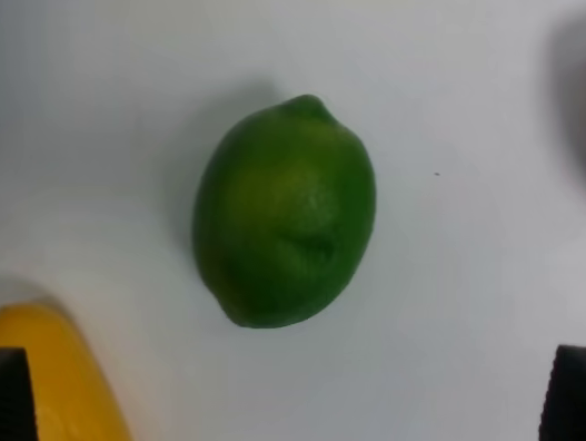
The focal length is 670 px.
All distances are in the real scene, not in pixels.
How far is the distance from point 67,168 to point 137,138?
0.033 m

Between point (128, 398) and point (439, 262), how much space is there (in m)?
0.147

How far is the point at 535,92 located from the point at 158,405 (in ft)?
0.665

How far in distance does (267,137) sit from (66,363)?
0.392 feet

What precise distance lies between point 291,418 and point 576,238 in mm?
139

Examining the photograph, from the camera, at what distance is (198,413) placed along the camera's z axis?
11.50 inches

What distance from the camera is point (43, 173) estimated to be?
28.0 centimetres

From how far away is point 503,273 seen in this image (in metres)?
0.277

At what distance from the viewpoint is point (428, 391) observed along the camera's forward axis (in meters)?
0.286

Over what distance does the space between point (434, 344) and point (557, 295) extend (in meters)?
0.053

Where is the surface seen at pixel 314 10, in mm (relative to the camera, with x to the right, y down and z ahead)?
(8, -82, 265)

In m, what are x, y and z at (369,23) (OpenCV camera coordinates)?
(0.030, -0.076, 0.265)

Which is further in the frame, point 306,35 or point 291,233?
point 306,35

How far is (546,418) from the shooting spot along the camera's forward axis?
0.396 ft

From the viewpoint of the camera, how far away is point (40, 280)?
0.941ft

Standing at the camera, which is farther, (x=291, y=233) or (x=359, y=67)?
(x=359, y=67)

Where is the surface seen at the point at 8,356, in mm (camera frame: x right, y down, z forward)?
(-47, 22, 109)

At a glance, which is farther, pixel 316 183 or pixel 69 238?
pixel 69 238

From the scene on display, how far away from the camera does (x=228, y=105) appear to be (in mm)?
272

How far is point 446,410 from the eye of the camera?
28.7 centimetres

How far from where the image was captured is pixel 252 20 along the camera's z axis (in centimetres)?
26.7
